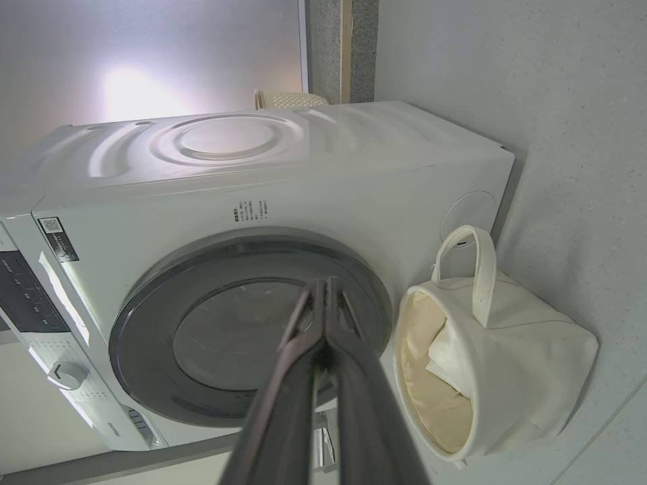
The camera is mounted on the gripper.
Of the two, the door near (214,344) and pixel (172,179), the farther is the door near (214,344).
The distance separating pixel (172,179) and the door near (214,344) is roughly 30.9 cm.
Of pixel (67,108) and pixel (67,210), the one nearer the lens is pixel (67,210).
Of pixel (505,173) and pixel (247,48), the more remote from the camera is pixel (247,48).
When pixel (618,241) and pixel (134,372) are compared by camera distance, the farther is pixel (134,372).
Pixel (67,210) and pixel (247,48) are 97.2 cm apart.
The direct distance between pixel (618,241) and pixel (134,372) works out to 70.4 cm.
